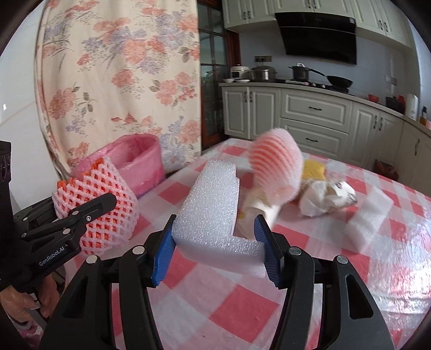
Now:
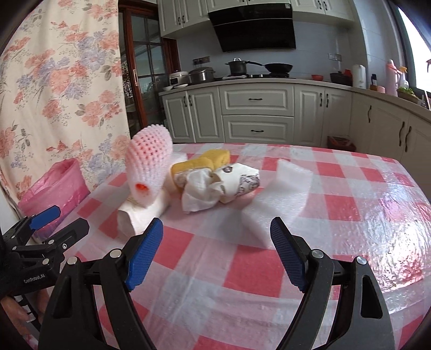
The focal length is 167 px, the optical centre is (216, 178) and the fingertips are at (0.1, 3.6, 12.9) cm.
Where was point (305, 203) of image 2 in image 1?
[381, 223]
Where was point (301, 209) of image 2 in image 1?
[379, 227]
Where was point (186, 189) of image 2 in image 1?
[307, 196]
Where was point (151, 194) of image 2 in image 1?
[286, 197]
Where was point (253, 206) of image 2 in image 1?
[356, 219]
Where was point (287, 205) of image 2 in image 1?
[376, 223]
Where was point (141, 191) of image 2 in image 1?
[279, 193]
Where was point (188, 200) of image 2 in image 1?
[309, 206]
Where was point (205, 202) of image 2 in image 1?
[320, 210]
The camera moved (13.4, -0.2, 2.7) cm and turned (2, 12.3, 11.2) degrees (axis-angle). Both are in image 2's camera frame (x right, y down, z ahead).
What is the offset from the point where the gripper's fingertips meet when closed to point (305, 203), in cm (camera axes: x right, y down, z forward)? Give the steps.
Match in image 1: (381, 223)
Lens distortion: too large to triangulate
Depth: about 19.5 cm
Right of the camera: about 11.6 cm
Down from the camera: about 3.3 cm
Offset = (right, down, depth) - fingertips = (11.6, 3.3, 19.5) - (0.1, 3.6, 12.9) = (11.5, -0.3, 6.6) cm
Between the fingers? no
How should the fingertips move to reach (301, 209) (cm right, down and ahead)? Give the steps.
Match in image 1: (379, 227)
Lens distortion: too large to triangulate
Depth: about 19.3 cm
Right of the camera: about 11.0 cm
Down from the camera: about 4.0 cm
Offset = (right, down, depth) - fingertips = (11.0, 4.0, 19.3) - (0.1, 3.6, 12.9) = (10.9, 0.4, 6.4) cm
Between the fingers? no
